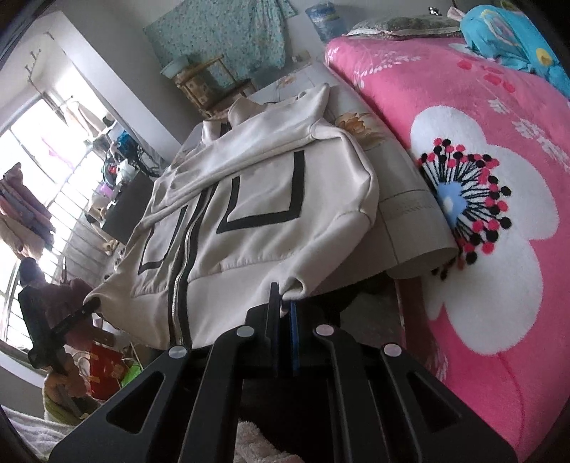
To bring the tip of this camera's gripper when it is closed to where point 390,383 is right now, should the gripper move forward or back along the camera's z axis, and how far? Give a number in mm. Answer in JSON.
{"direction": "back", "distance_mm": 78}

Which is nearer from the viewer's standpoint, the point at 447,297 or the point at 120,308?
the point at 447,297

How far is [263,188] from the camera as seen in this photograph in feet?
0.99

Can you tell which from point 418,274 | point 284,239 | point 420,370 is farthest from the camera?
point 284,239

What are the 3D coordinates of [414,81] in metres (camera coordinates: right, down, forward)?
(0.211, -0.247, 0.237)

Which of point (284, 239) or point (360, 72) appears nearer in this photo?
point (284, 239)

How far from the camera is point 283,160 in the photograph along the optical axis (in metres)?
0.32

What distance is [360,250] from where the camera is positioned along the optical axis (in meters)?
0.17

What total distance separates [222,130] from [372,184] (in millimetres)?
467

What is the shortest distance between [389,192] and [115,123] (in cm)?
290.1

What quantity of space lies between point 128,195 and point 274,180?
5.267 ft

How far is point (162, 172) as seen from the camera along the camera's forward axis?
1856mm

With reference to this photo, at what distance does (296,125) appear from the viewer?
30.7cm

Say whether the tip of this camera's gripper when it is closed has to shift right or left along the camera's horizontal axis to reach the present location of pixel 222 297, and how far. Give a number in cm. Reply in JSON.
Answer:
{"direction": "left", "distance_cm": 6.9}

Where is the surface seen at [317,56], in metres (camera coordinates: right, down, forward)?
(0.323, -1.668, 1.510)

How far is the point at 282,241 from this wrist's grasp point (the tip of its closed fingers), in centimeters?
10.3

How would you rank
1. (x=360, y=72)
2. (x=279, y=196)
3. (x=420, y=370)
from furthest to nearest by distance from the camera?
(x=360, y=72) → (x=279, y=196) → (x=420, y=370)

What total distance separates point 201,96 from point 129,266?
6.168 feet

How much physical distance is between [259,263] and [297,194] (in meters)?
0.10

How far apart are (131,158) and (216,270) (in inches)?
89.30

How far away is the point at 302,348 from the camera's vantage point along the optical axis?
0.07 metres

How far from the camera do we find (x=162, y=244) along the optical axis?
0.37 m

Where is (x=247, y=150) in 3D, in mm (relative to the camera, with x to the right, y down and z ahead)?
(-58, -144, 343)

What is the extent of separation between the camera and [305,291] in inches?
5.13

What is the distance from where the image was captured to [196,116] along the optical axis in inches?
73.34

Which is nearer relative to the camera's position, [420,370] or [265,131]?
[420,370]

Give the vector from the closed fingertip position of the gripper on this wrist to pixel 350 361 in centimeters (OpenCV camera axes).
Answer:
(2.1, 0.4, -6.9)
